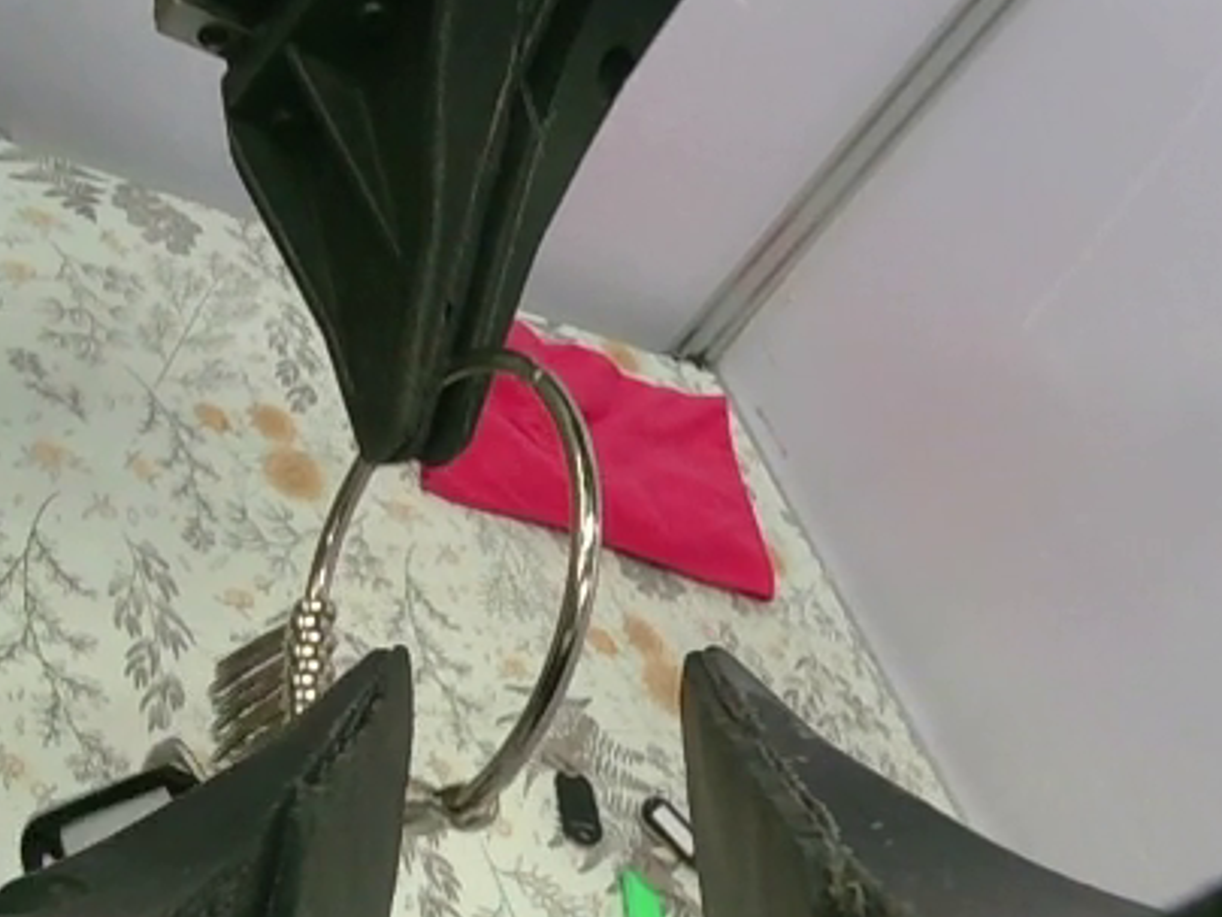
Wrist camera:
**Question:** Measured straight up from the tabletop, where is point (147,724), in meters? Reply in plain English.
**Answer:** Point (147,724) is 0.000m above the tabletop.

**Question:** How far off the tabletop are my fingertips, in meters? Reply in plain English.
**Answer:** The tool tip's height over the tabletop is 0.329m.

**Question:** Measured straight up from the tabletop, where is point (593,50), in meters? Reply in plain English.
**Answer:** Point (593,50) is 0.366m above the tabletop.

